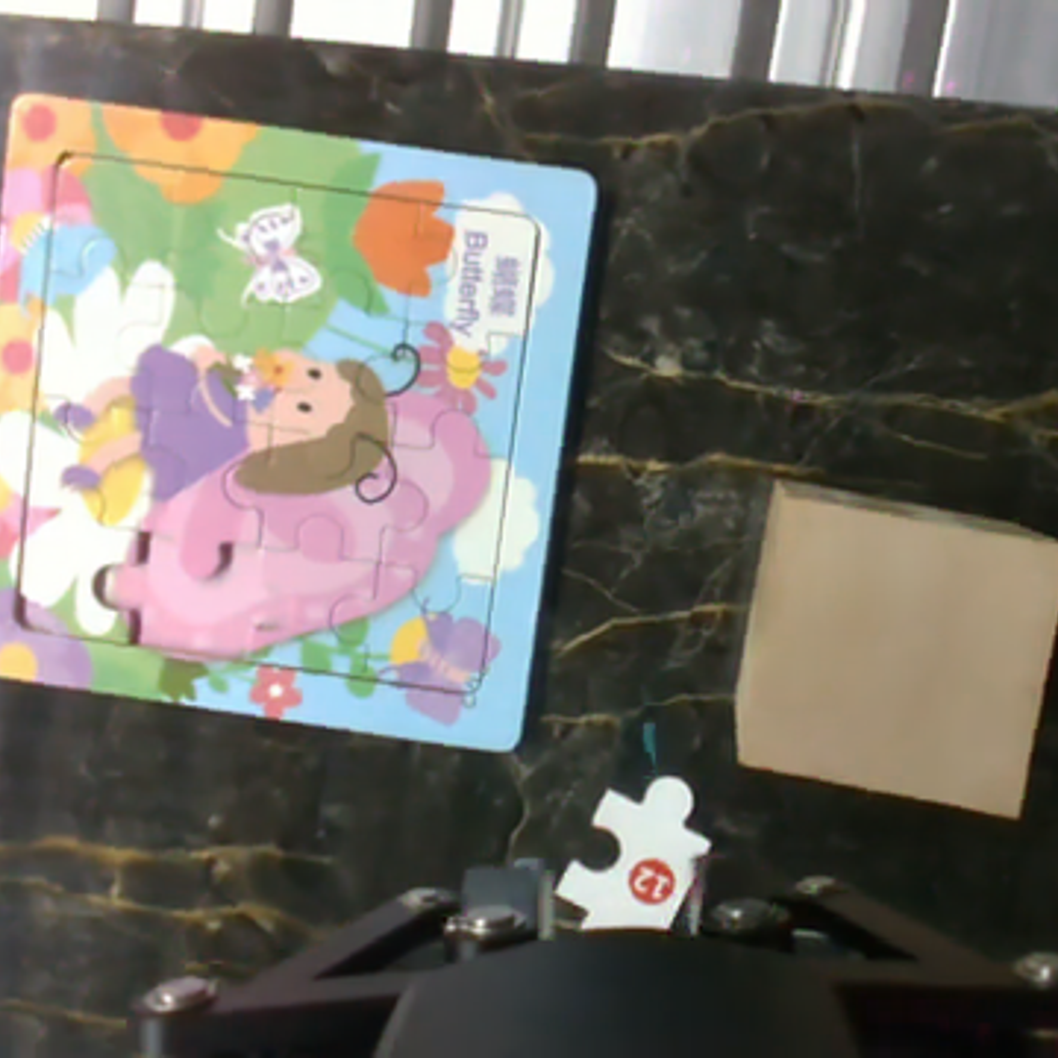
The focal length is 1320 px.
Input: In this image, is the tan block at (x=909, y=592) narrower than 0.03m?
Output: No.
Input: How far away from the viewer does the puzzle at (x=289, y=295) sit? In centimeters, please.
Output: 33.3cm.
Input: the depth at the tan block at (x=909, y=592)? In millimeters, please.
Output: 274mm.
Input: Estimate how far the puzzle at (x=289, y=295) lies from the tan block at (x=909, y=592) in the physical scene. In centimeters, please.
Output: 17.1cm.
